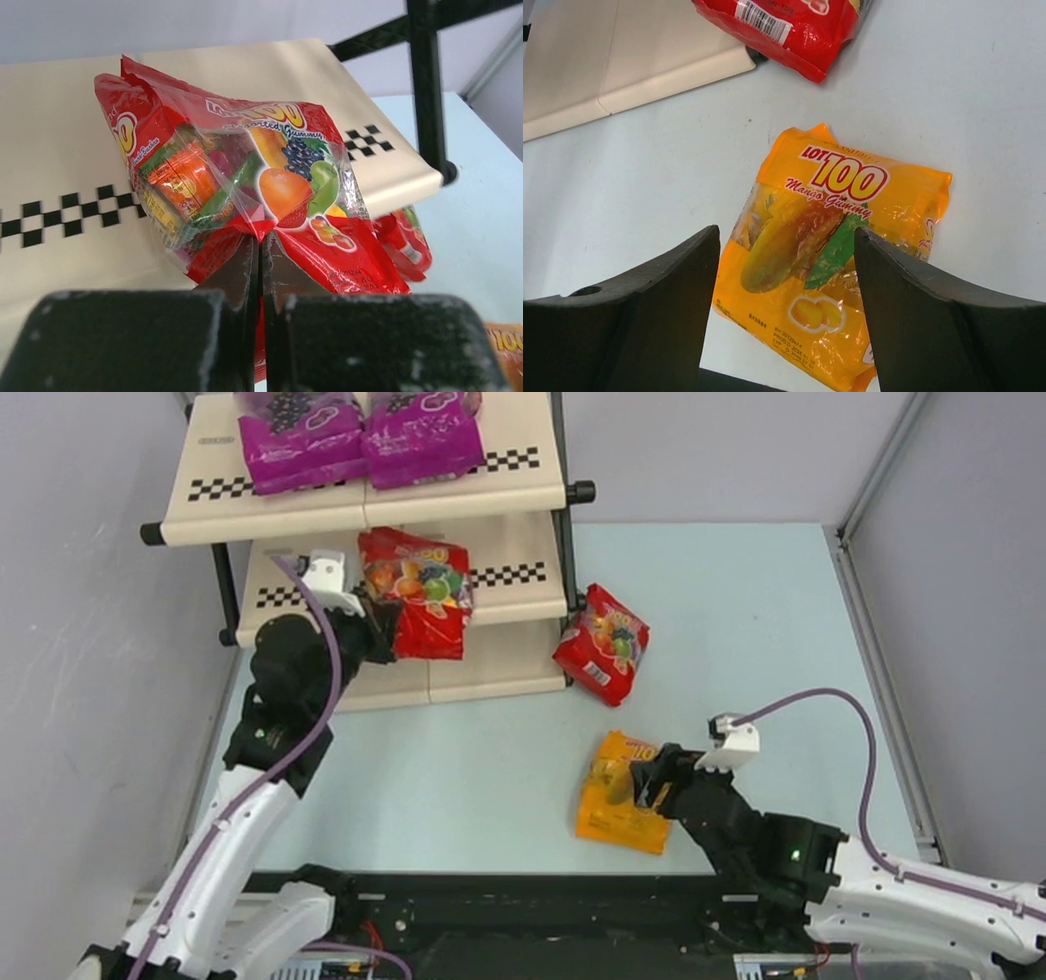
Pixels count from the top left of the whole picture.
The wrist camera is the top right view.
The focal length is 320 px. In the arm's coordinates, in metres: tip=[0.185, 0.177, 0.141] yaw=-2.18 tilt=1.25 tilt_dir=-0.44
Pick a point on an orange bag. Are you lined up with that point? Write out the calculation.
Orange bag: at (842, 237)
Going straight down, the gripper lands at: (829, 253)
Error right in the image ~ 0.009 m
Error up in the image ~ 0.009 m
Image right, in the arm's axes = (cos(yaw), sin(yaw)) = (cos(-2.18), sin(-2.18)) = (-0.572, -0.820)
Image up, in the arm's axes = (-sin(yaw), cos(yaw)) = (0.820, -0.572)
Move = error right * image right + error up * image up = 0.009 * (-0.572, -0.820) + 0.009 * (0.820, -0.572) = (0.002, -0.013) m
Goal = tip + move = (0.185, 0.177) + (0.002, -0.013) = (0.187, 0.164) m
Length of the move = sqrt(0.002**2 + (-0.013)**2) = 0.013 m
Lined up (within 0.02 m)? 0.013 < 0.02, so yes
